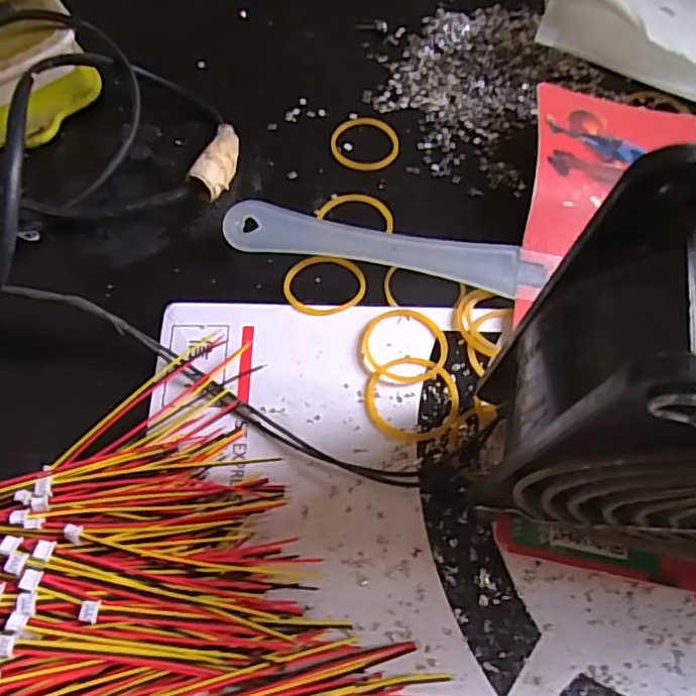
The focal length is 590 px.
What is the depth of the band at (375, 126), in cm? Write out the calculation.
Edges: (329, 144), (399, 144)
Physical size ≈ 3.1 cm
Size in the image = 399 - 329 = 70 px
Distance = focal length · physical size / size in the image = 590 · 3.1 / 70 = 26.1 cm
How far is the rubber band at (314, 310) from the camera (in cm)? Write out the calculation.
Edges: (282, 286), (366, 286)
Physical size ≈ 3.2 cm
Size in the image = 366 - 282 = 84 px
Distance = focal length · physical size / size in the image = 590 · 3.2 / 84 = 22.5 cm
